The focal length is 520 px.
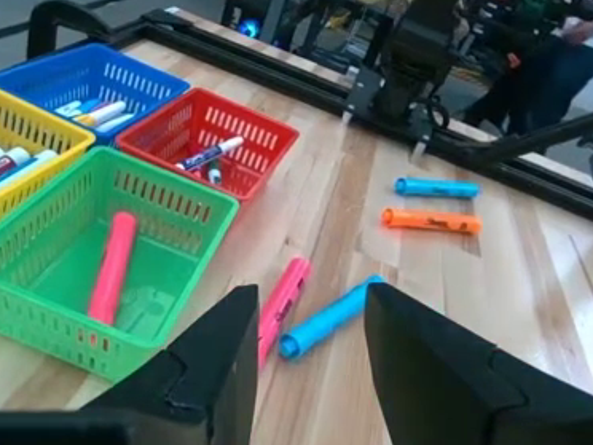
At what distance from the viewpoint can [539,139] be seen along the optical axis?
0.686m

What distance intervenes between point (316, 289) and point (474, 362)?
13.52 inches

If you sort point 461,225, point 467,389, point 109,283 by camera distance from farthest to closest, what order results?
point 461,225
point 109,283
point 467,389

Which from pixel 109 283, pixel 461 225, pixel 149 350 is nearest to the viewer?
pixel 149 350

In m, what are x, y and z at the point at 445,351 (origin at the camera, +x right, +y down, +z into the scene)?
(0.021, 0.018, 0.075)

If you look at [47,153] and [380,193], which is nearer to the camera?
[47,153]

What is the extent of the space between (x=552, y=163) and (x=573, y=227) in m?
0.173

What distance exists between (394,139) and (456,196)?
13.1 centimetres

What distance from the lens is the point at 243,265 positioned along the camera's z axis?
0.407 metres

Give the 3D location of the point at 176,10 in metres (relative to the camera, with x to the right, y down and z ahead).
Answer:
(-0.207, -0.364, 0.873)

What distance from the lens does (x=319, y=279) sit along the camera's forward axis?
0.424 metres

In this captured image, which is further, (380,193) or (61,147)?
(380,193)

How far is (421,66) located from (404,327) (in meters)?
0.638

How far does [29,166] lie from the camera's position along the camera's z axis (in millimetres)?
357

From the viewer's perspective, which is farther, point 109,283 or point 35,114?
point 35,114

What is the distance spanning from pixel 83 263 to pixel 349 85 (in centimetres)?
56.0

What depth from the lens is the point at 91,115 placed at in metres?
0.446

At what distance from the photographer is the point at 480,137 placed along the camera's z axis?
800 millimetres

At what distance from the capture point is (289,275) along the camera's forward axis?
391 millimetres

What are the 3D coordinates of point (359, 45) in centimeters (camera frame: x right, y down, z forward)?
(39.6, -112.3, 329.0)

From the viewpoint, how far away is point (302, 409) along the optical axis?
318 mm

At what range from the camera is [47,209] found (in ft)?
1.047

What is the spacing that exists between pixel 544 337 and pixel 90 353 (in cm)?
38.6
